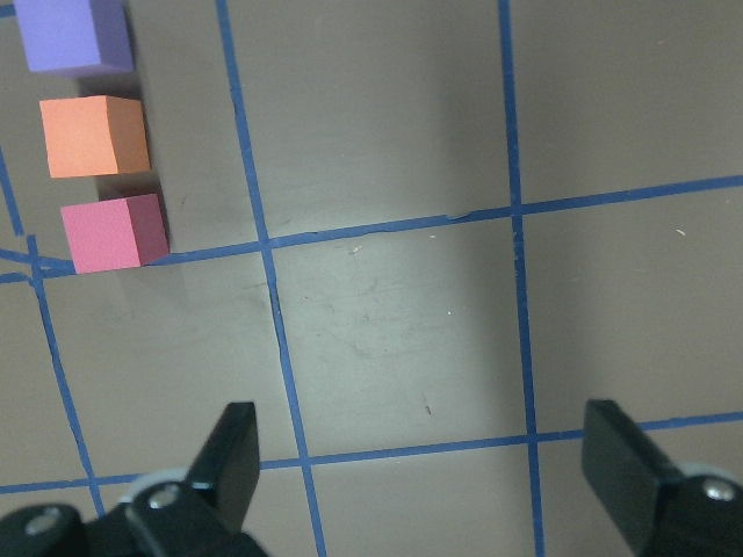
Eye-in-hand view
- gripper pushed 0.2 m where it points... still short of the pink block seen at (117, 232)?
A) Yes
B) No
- A
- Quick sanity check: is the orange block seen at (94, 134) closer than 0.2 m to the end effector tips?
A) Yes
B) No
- B
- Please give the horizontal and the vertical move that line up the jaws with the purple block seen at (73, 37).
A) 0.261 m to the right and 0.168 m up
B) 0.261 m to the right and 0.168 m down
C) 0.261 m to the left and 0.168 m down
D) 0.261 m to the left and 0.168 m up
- D
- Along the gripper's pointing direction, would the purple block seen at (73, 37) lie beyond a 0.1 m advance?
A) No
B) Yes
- B
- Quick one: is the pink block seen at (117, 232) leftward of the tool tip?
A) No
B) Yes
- B
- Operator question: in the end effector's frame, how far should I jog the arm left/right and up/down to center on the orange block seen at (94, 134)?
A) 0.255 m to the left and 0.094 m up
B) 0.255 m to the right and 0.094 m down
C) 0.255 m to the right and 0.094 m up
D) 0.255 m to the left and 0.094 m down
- A
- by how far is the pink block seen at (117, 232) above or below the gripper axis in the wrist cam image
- 0.012 m up
